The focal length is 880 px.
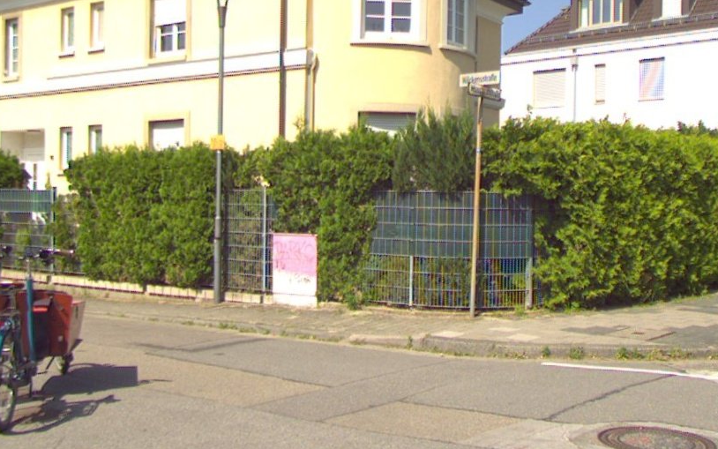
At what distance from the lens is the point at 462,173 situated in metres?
11.0

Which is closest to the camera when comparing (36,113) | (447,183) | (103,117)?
(447,183)

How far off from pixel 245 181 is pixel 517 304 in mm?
4341

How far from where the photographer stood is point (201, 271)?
1325 cm

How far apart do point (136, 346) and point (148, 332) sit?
100 cm

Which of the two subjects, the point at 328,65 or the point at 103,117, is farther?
the point at 103,117

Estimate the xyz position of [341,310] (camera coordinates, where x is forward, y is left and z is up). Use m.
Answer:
(11.45, 0.23, -1.08)

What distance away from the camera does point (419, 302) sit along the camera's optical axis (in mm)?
11223

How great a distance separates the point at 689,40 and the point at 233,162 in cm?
2779

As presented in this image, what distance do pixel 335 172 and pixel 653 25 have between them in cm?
2943

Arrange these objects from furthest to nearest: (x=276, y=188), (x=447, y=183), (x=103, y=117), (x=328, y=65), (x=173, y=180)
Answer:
(x=103, y=117) → (x=328, y=65) → (x=173, y=180) → (x=276, y=188) → (x=447, y=183)

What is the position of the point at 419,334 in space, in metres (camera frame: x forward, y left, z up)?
(9.61, -0.66, -1.16)

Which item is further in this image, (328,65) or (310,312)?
(328,65)

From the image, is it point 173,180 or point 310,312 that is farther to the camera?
point 173,180

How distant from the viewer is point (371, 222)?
11.6 meters

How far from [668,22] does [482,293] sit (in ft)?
99.3

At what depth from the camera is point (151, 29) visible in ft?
69.7

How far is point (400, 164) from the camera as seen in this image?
11136mm

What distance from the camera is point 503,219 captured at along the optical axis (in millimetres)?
11092

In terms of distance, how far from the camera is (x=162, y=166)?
13536 millimetres

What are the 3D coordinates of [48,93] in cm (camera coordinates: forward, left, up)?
(2344, 841, 342)

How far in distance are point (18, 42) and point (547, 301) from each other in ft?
60.4

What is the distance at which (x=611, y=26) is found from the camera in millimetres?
38599
